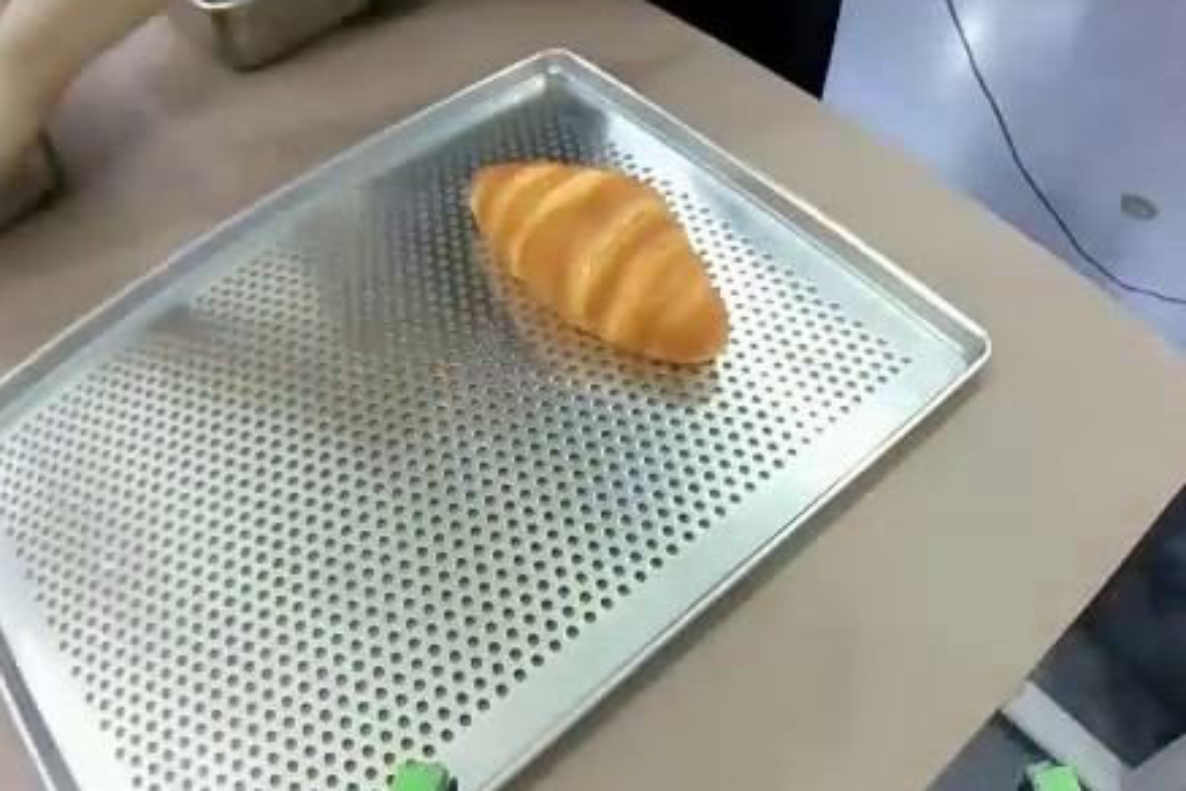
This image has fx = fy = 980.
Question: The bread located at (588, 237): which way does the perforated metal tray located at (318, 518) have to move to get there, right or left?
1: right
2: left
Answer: 1

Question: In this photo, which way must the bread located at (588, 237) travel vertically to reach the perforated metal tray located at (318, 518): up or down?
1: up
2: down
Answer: 2

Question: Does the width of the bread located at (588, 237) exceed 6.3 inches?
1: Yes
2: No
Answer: 2

